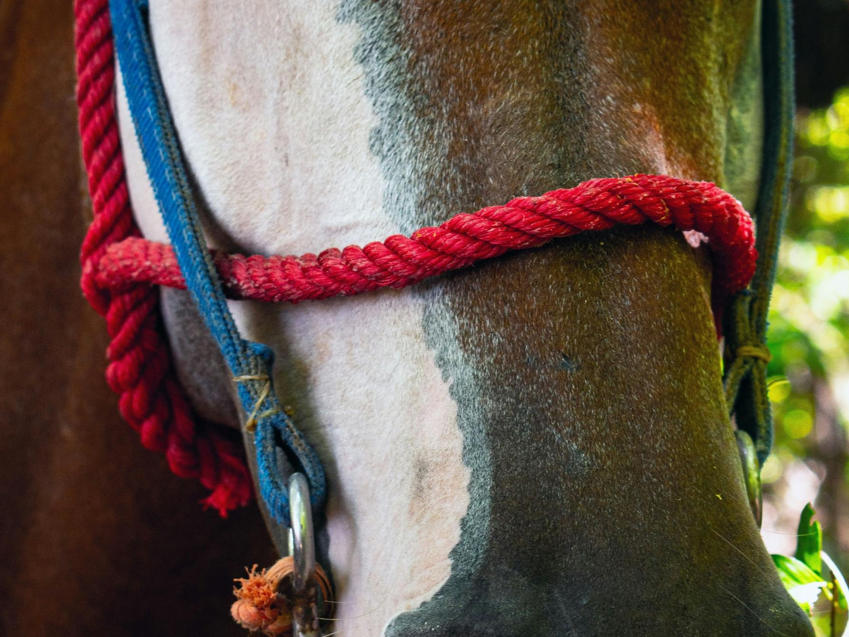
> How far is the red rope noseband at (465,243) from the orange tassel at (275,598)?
From the red rope noseband at (465,243) to the orange tassel at (275,598) it is 12.5 centimeters.
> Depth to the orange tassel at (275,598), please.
The orange tassel at (275,598) lies at roughly 49.5 centimeters from the camera.
